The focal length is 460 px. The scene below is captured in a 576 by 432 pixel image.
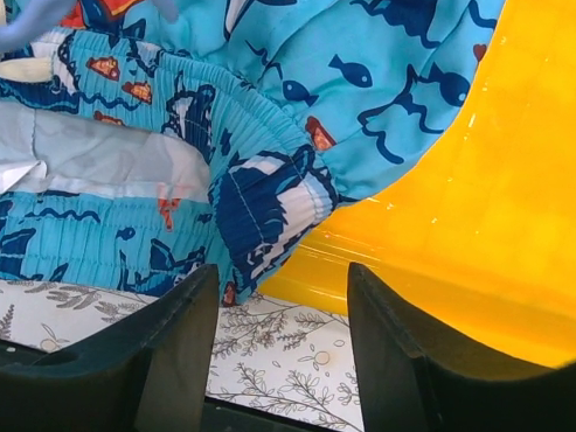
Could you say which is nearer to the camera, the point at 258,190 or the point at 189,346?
the point at 189,346

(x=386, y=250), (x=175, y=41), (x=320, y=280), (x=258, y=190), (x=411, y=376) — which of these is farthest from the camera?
(x=386, y=250)

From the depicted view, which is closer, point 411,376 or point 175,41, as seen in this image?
point 411,376

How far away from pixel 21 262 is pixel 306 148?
156 mm

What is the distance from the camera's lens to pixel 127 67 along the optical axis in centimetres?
20.8

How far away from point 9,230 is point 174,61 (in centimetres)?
11.7

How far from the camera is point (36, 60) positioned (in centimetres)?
21.0

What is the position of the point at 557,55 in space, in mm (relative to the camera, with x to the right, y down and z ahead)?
(148, -88, 250)

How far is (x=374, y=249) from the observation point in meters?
0.27

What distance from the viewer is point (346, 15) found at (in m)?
0.15

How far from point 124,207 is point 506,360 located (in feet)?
0.62

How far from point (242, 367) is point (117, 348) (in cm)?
20.8

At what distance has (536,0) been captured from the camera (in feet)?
0.80

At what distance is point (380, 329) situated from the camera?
9.7 centimetres

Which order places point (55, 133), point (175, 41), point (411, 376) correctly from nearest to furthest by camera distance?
point (411, 376), point (175, 41), point (55, 133)

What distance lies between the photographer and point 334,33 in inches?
5.95

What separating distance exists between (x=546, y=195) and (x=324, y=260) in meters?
0.14

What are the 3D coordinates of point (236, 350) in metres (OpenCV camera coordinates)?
(-0.031, 0.081, 0.274)

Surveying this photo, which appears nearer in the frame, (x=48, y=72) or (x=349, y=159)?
(x=349, y=159)

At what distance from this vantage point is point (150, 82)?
0.672ft

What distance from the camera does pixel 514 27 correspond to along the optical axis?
0.24m

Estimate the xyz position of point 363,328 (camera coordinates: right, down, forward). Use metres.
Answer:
(0.019, 0.029, 0.117)

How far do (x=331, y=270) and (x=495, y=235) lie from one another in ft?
0.36
